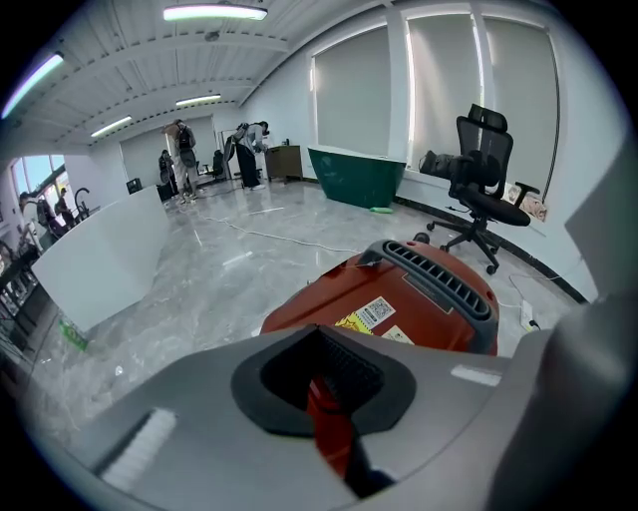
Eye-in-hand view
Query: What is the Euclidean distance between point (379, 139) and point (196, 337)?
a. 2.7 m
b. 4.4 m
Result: a. 2.7 m
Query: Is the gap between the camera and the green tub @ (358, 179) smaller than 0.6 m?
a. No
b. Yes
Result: a. No
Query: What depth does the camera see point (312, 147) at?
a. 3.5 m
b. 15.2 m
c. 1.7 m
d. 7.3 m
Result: c. 1.7 m
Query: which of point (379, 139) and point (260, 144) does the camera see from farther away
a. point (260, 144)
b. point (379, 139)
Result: a. point (260, 144)
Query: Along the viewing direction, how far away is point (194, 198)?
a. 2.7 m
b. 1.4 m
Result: a. 2.7 m
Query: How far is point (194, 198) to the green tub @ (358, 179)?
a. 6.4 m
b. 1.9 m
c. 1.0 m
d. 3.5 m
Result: d. 3.5 m
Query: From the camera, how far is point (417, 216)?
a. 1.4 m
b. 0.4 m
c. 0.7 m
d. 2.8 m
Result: a. 1.4 m
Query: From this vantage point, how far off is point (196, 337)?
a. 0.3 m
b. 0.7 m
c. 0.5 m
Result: c. 0.5 m
